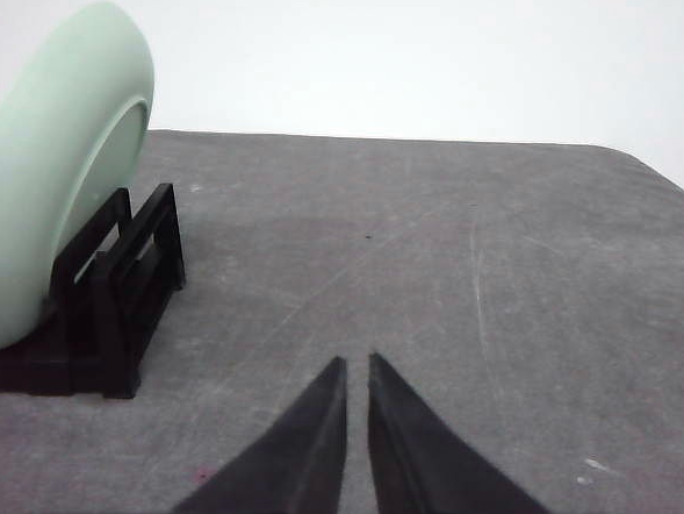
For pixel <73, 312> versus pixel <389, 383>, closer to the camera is pixel <389, 383>.
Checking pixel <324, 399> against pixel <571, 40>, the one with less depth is pixel <324, 399>.
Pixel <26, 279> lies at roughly 236 millimeters from the camera.
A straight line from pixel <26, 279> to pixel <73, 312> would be 47 millimeters long.
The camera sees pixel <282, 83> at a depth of 685 millimeters.
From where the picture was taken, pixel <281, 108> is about 701 millimeters away.
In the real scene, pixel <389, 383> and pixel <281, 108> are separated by 639 millimeters, point to point.
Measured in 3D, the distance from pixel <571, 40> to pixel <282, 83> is 373 millimeters.
